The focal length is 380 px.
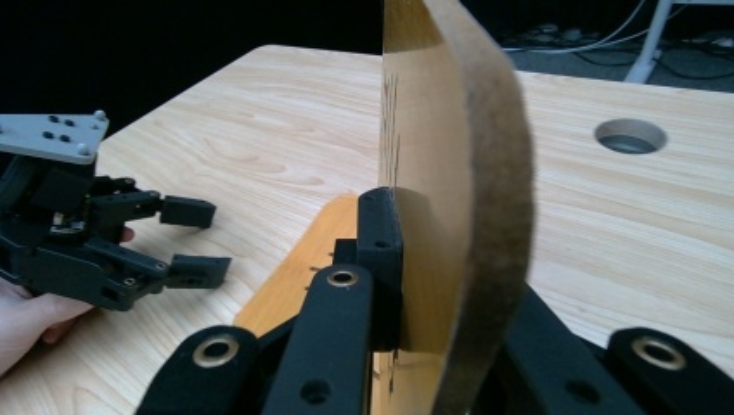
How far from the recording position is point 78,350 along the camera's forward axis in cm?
25.5

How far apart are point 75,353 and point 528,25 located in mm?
2186

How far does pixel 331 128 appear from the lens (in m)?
0.399

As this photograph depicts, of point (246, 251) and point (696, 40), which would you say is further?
point (696, 40)

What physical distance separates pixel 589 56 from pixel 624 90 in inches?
65.05

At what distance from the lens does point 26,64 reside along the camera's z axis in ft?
2.347

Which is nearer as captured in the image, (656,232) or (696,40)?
(656,232)

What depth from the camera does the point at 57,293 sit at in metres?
0.212

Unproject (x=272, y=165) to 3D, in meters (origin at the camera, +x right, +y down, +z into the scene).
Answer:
(-0.092, -0.042, 0.372)

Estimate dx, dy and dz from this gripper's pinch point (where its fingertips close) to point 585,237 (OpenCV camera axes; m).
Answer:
(0.133, 0.013, 0.129)

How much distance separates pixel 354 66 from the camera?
0.502 metres

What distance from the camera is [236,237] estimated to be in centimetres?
30.7

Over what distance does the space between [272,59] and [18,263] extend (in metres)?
0.460

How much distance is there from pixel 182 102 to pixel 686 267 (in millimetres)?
574

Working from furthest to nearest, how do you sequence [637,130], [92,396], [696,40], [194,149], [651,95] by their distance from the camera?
[696,40] → [194,149] → [651,95] → [637,130] → [92,396]

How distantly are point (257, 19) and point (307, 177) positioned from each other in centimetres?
97.4

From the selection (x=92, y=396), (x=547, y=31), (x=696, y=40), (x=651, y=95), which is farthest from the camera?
(x=547, y=31)

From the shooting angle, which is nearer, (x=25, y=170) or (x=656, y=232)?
(x=25, y=170)

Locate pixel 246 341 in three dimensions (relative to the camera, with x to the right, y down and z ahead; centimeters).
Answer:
(-1.9, 2.2, 6.1)

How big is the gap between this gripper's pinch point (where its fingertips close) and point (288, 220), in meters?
0.210

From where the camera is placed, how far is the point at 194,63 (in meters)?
0.986

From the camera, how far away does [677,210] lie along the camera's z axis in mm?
243

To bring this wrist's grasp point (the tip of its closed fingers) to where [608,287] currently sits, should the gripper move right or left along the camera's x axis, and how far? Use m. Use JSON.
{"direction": "right", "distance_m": 0.130}

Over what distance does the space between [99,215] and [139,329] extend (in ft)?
0.271

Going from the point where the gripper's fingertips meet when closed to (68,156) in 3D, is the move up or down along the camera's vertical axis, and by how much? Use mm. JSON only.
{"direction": "up", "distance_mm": 34}

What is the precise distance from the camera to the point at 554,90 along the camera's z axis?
0.369 metres

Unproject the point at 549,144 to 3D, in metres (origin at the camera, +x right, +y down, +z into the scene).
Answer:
(0.153, -0.052, 0.313)
